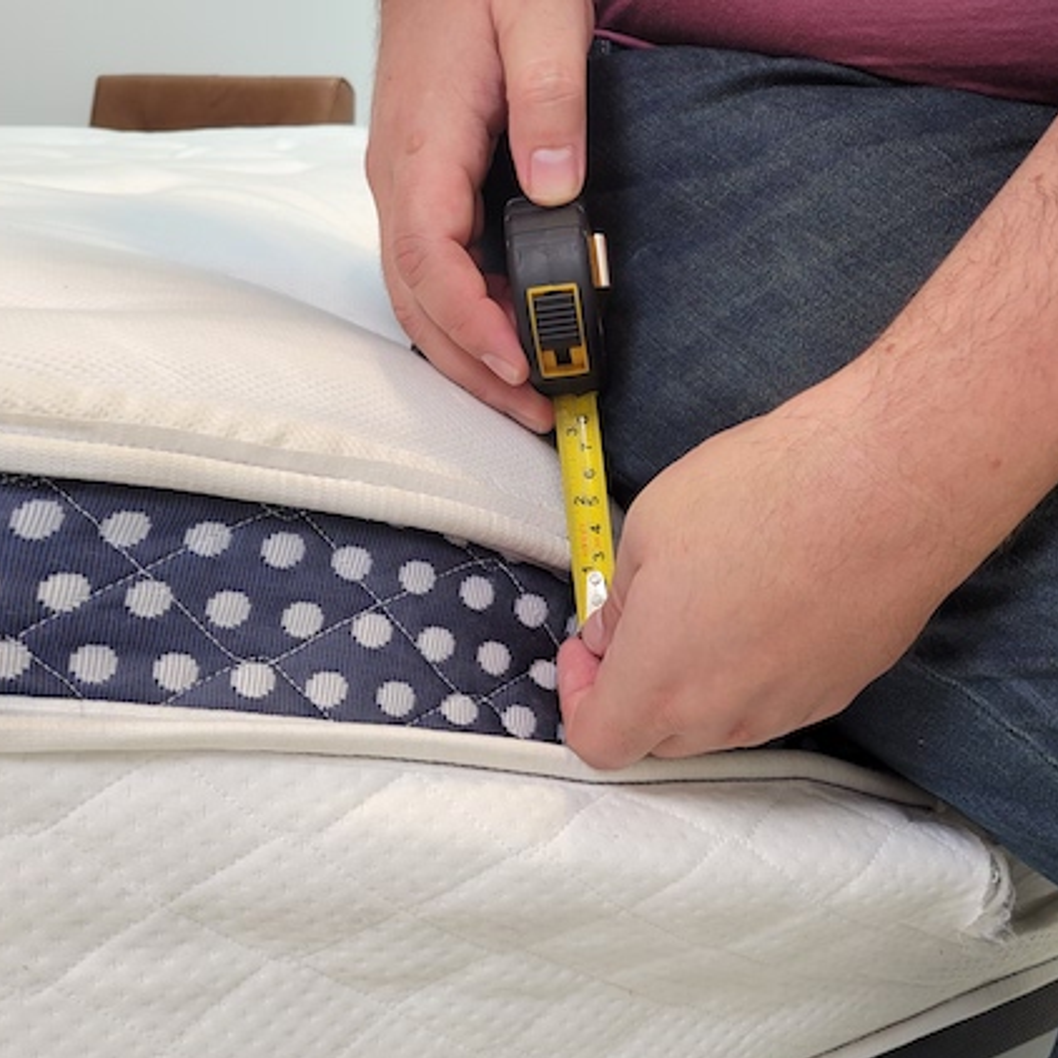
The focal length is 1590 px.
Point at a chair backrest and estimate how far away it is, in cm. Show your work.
Location: (219, 101)
Edges: (94, 104), (354, 99)
Span in the image = sqrt((354 - 94)^2 + (104 - 99)^2) = 260 px
Actual span: about 38.5 cm
Distance from the camera = focal length * actual span / span in the image = 1590 * 38.5 / 260 = 235.4 cm
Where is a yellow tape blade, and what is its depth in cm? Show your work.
Location: (585, 500)
Edges: (575, 397), (595, 610)
Span in the image = sqrt((595 - 575)^2 + (610 - 397)^2) = 214 px
Actual span: about 9.5 cm
Distance from the camera = focal length * actual span / span in the image = 1590 * 9.5 / 214 = 70.6 cm
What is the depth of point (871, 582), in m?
0.591
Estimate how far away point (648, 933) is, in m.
0.680
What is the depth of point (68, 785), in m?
0.582
